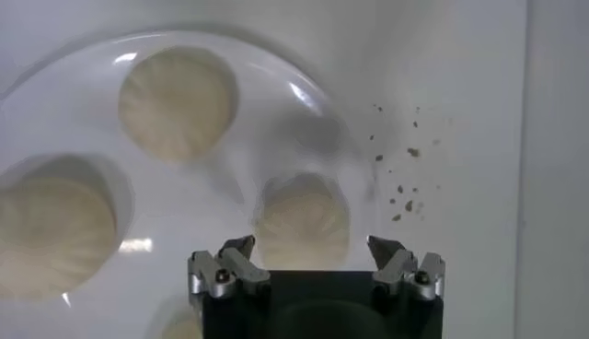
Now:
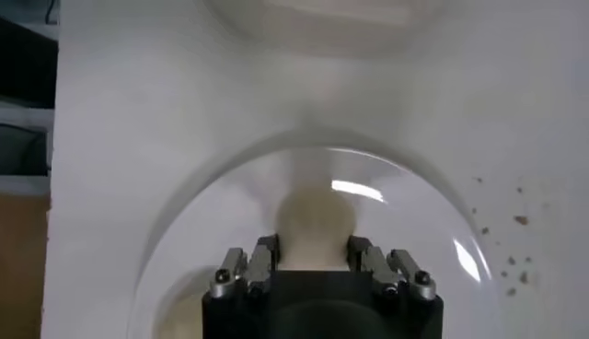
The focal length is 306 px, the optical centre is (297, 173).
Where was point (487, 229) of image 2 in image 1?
[381, 157]
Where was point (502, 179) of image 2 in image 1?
[401, 110]
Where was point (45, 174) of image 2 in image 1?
out of view
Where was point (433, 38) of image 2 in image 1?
out of view
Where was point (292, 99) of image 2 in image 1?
out of view
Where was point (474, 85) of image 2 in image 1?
[385, 14]
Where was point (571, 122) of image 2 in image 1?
[467, 68]
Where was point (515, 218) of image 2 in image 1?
[408, 149]
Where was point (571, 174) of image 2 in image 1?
[461, 115]
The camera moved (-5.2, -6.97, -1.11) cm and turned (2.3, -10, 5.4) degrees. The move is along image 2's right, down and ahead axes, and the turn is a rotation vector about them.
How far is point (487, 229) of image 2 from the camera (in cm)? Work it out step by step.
Match in image 1: (381, 157)
Lens distortion: small
With the camera's turn undone = (381, 157) rotated by (-2.3, 10, -5.4) degrees = (440, 158)
Shift in y = 158 - 229 = -71 px
Pixels from centre = 158 - 173 = -15 px
Depth = (focal length × move down - pixels from centre × move ahead) / shift = (306 × (-6.97) - (-15) × (-1.11)) / (-71) = (-2132.82 - 16.65) / (-71) = -2149.47 / (-71) = 30.3 cm
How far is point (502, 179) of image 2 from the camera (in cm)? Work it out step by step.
Match in image 1: (401, 110)
Lens distortion: small
With the camera's turn undone = (401, 110) rotated by (-2.3, 10, -5.4) degrees = (457, 106)
Shift in y = 106 - 179 = -73 px
Pixels from centre = 106 - 173 = -67 px
Depth = (focal length × move down - pixels from centre × move ahead) / shift = (306 × (-6.97) - (-67) × (-1.11)) / (-73) = (-2132.82 - 74.37) / (-73) = -2207.19 / (-73) = 30.2 cm
